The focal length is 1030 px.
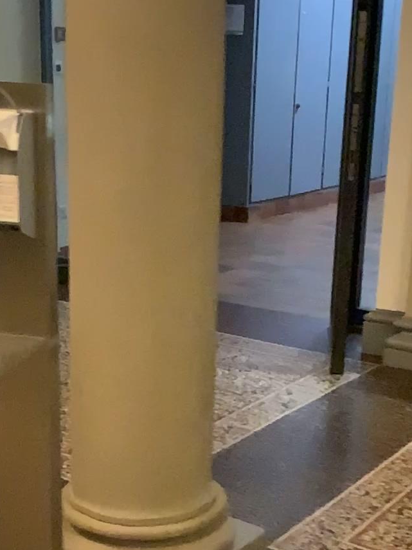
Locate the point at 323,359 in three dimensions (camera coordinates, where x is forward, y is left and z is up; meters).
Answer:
(4.75, -0.55, -0.39)

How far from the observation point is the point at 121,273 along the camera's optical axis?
2584 mm

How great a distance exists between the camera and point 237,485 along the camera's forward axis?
11.3 ft

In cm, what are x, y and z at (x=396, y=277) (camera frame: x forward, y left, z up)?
(482, -89, -1)

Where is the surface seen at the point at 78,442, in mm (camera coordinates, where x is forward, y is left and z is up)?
(2705, 338, -441)

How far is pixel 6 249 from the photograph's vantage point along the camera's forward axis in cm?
206

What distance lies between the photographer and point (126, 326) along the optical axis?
2609 mm

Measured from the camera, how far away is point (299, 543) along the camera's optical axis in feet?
9.91

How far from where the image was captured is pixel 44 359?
2.11m

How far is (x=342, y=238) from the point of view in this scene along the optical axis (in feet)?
16.0

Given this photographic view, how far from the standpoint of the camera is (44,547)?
2.23 metres

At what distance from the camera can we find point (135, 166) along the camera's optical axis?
251 cm
